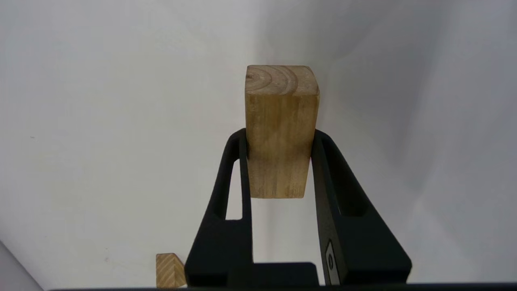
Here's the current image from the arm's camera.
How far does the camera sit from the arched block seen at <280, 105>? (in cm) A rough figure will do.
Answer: Roughly 10 cm
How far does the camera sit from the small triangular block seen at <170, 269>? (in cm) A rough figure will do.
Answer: Roughly 27 cm
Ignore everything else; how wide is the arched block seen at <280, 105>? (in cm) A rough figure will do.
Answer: Roughly 3 cm
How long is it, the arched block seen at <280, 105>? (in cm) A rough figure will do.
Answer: Roughly 6 cm
